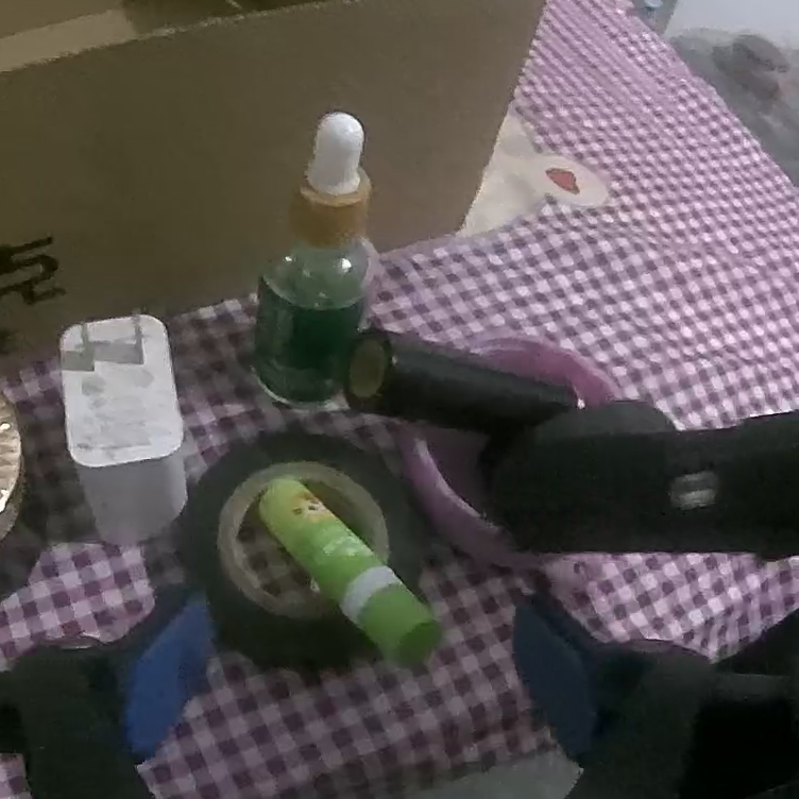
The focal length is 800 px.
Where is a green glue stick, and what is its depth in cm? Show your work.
Position in the image: (344, 566)
Opposite edges: (323, 595), (372, 547)
Span in pixels = √((372 − 323)² + (595 − 547)²) = 69 px
Real span ≈ 1.7 cm
Depth = focal length × real span ÷ span in pixels = 800 × 1.7 ÷ 69 = 19.7 cm
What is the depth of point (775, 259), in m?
0.327
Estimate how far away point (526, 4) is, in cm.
21.0
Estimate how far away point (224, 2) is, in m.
0.363
